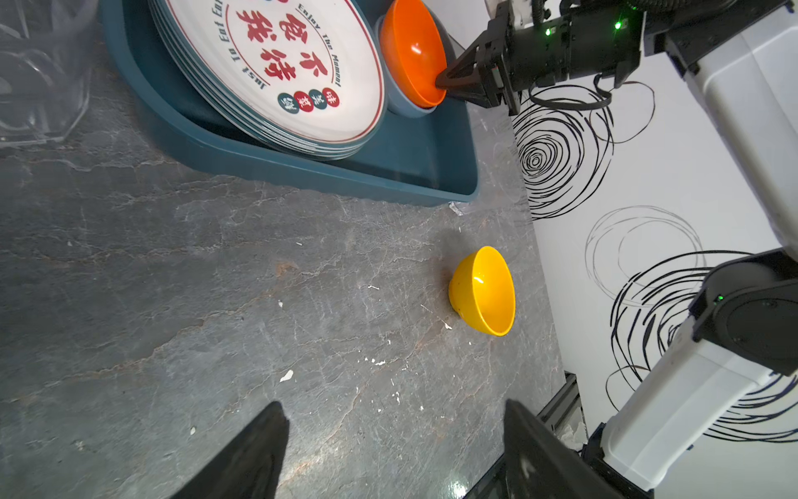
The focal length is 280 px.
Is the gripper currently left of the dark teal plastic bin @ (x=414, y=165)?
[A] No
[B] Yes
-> B
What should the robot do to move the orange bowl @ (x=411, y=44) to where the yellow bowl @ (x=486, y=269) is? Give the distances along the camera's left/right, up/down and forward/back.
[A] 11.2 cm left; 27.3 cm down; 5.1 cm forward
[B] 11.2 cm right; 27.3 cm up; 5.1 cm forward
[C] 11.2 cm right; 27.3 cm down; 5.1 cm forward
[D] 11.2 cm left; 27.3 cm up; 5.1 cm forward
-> C
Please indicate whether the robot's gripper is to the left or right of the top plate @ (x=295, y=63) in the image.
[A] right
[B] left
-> A
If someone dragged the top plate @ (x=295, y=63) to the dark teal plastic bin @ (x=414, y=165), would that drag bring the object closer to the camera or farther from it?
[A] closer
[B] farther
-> B
